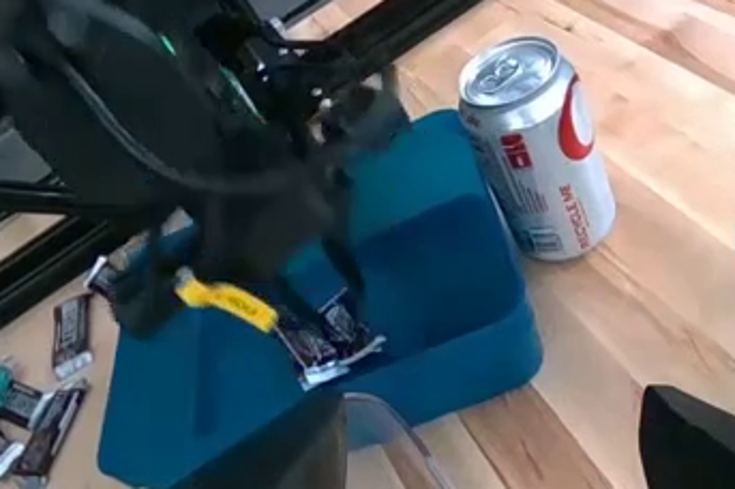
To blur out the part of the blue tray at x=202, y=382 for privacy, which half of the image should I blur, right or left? left
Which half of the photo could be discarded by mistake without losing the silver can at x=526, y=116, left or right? left
